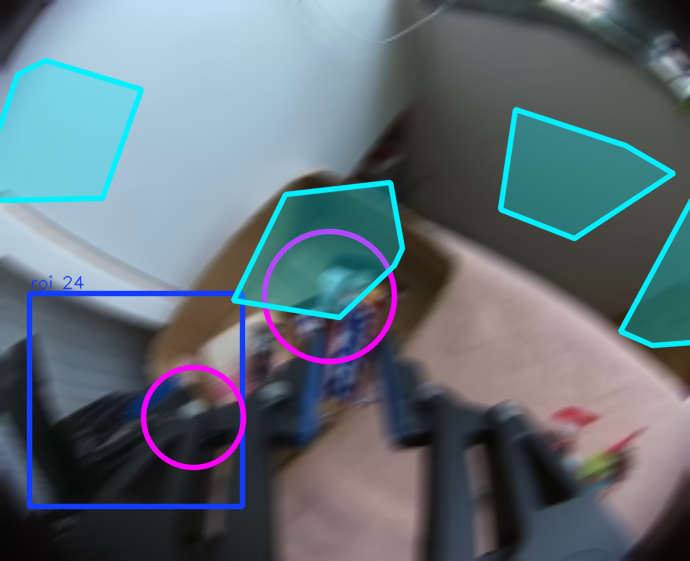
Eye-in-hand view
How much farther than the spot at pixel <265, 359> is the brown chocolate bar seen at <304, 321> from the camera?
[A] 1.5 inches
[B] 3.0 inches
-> [A] 1.5 inches
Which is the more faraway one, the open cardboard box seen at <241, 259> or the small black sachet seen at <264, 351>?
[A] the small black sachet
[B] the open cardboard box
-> [B] the open cardboard box
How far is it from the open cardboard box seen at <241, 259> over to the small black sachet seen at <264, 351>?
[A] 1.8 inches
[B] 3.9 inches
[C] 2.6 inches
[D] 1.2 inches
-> [B] 3.9 inches
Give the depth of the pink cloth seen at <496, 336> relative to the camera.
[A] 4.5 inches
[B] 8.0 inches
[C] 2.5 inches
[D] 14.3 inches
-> [B] 8.0 inches
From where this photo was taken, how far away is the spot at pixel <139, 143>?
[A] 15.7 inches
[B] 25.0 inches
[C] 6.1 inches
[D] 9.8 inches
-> [C] 6.1 inches
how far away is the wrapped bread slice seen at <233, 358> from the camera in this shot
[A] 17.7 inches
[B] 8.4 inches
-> [B] 8.4 inches
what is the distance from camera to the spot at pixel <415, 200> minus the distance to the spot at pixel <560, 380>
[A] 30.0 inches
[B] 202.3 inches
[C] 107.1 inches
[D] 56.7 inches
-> [A] 30.0 inches
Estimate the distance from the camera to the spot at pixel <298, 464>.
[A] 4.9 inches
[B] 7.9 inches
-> [B] 7.9 inches
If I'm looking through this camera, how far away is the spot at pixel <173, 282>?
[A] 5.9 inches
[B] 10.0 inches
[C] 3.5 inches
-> [B] 10.0 inches
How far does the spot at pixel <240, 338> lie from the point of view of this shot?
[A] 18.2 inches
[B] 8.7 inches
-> [B] 8.7 inches
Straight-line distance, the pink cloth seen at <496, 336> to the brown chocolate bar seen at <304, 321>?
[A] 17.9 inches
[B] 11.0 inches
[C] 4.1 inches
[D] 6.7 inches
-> [D] 6.7 inches
